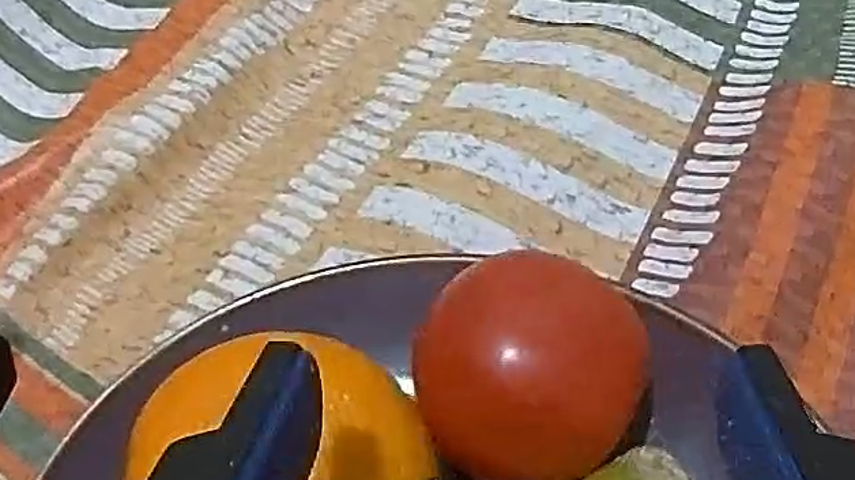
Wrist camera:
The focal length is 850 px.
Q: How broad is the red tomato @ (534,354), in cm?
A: 4.4 cm
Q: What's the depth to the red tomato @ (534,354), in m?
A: 0.154 m
